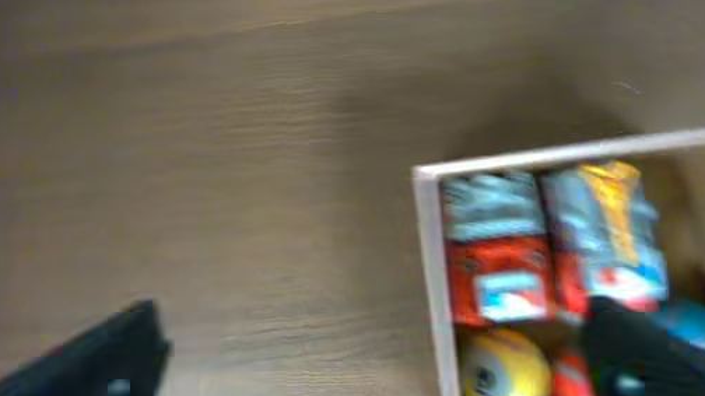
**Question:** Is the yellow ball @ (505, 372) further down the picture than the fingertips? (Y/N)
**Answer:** Y

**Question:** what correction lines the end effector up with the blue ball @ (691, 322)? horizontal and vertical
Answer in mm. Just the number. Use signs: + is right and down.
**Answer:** [199, 144]

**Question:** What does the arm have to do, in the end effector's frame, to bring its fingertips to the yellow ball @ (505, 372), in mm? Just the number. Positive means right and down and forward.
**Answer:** [81, 174, 128]

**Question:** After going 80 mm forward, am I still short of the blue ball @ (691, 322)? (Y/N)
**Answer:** Y

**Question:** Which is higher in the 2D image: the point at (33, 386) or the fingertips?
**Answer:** the fingertips

